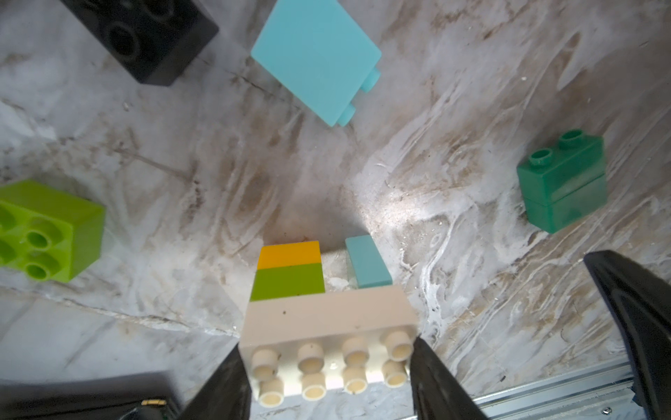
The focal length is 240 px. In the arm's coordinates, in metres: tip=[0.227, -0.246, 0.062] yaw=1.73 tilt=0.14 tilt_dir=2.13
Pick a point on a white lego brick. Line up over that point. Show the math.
White lego brick: at (327, 320)
Spot straight below the gripper: (331, 351)
Offset right in the image ≈ -0.001 m
Offset up in the image ≈ 0.017 m
Image right, in the arm's axes = (cos(yaw), sin(yaw)) = (cos(1.73), sin(1.73)) = (-0.159, 0.987)
Image up, in the arm's axes = (-sin(yaw), cos(yaw)) = (-0.987, -0.159)
Move = offset right · image right + offset up · image up = -0.001 · (-0.159, 0.987) + 0.017 · (-0.987, -0.159) = (-0.017, -0.004) m
Goal = tip + move = (0.227, -0.246) + (-0.017, -0.004) = (0.210, -0.250) m
Length of the move = √((-0.017)² + (-0.004)²) = 0.017 m
Already lined up (within 0.02 m)? 0.017 < 0.02, so yes
